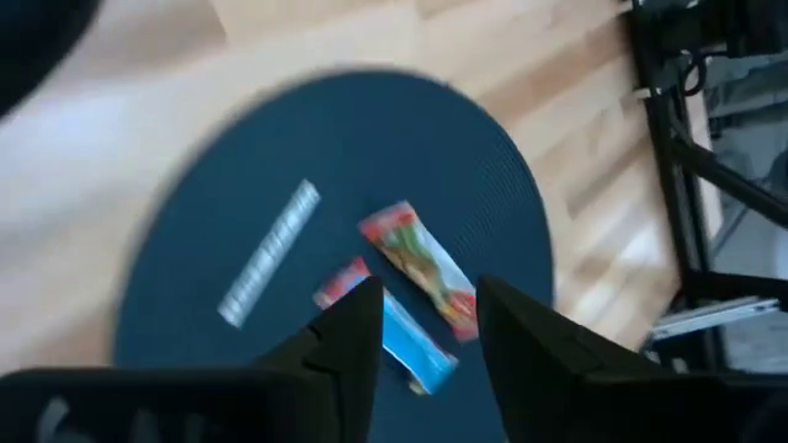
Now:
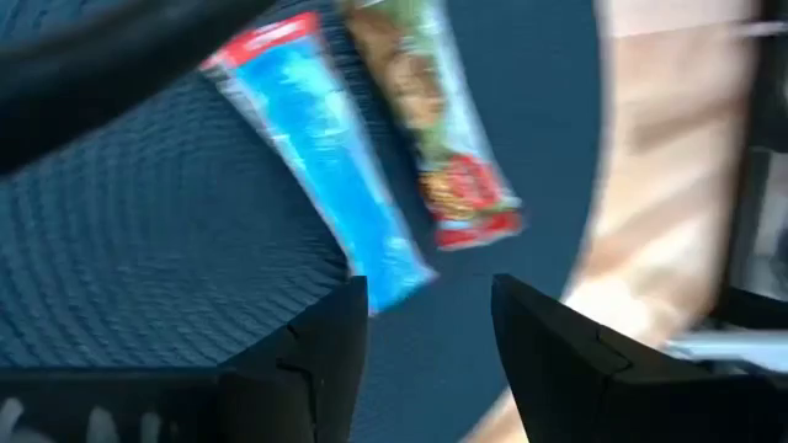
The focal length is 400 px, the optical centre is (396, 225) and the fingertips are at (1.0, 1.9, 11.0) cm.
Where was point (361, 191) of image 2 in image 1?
[407, 333]
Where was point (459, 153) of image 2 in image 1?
[454, 293]
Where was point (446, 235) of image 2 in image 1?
[460, 337]
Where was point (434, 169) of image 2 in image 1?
[443, 307]
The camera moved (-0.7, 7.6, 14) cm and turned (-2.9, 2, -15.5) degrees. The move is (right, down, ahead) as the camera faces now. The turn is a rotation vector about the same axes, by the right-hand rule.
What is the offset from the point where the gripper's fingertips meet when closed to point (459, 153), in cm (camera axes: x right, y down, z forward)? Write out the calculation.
Same point in image 1: (454, 293)
Lens distortion: small
Corrected for the turn = (454, 293) rotated by (2.9, -2, 15.5) degrees = (422, 283)
Shift in y = 283 - 153 = 130 px
Pixels from centre = 283 - 225 = 58 px
Depth = (focal length · move down - pixels from centre · move ahead) / shift = (400 · 7.6 - 58 · 14) / 130 = (3040 - 812) / 130 = 2228 / 130 = 17.1 cm
Right of the camera = (x - centre x) · depth / focal length = (459 - 396) · 17.1 / 400 = 2.7 cm
Down from the camera = (y - centre y) · depth / focal length = (153 - 225) · 17.1 / 400 = -3.1 cm
From the fingertips = (right, down, depth) - fingertips = (2.7, -3.1, 17.1) - (1.0, 1.9, 11.0) = (1.7, -5.0, 6.1) cm
Would the fingertips close on that exact spot? no
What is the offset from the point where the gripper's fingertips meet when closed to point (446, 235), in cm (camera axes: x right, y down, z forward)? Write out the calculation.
Same point in image 1: (460, 337)
Lens distortion: small
Corrected for the turn = (460, 337) rotated by (2.9, -2, 15.5) degrees = (416, 326)
Shift in y = 326 - 235 = 91 px
Pixels from centre = 326 - 225 = 101 px
Depth = (focal length · move down - pixels from centre · move ahead) / shift = (400 · 7.6 - 101 · 14) / 91 = (3040 - 1414) / 91 = 1626 / 91 = 17.9 cm
Right of the camera = (x - centre x) · depth / focal length = (446 - 396) · 17.9 / 400 = 2.2 cm
Down from the camera = (y - centre y) · depth / focal length = (235 - 225) · 17.9 / 400 = 0.4 cm
From the fingertips = (right, down, depth) - fingertips = (2.2, 0.4, 17.9) - (1.0, 1.9, 11.0) = (1.2, -1.5, 6.9) cm
Would the fingertips close on that exact spot? no
